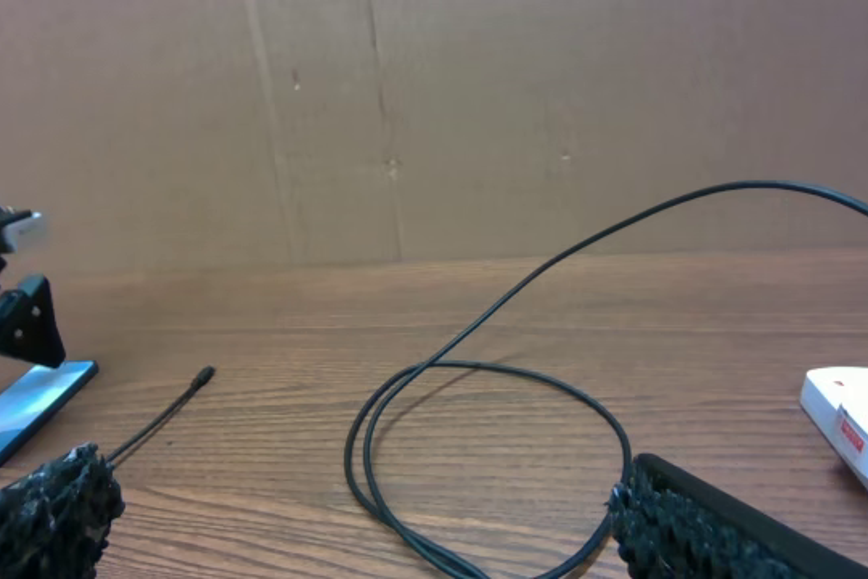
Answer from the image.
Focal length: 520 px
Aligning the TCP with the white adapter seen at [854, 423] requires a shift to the right.
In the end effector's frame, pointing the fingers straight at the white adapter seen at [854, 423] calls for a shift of 0.249 meters right and 0.105 meters down.
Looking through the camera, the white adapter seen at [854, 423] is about 0.268 meters away.
